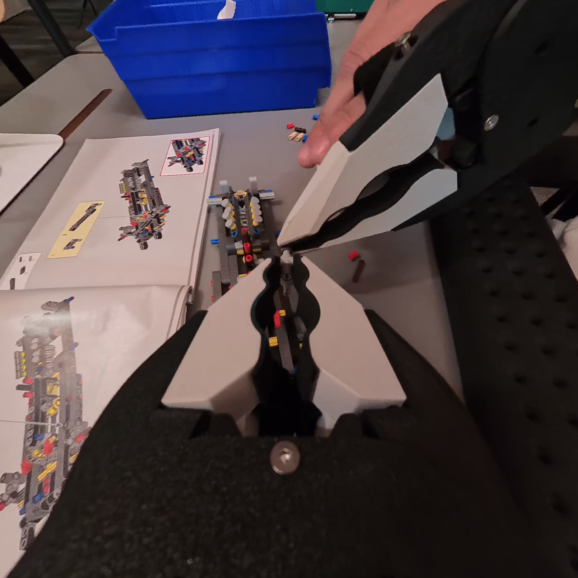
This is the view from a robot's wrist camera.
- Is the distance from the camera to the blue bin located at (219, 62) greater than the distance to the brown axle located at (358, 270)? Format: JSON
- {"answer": true}
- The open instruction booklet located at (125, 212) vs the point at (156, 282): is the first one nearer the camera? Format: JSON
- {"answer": false}
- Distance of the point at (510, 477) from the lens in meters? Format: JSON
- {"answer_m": 0.138}
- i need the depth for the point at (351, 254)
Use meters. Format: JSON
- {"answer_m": 0.231}
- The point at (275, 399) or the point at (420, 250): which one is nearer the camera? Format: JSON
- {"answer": "point at (275, 399)"}
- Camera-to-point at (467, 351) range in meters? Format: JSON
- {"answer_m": 0.178}
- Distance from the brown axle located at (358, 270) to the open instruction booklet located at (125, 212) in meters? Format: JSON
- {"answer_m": 0.264}
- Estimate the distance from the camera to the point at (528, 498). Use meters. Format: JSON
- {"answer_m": 0.131}
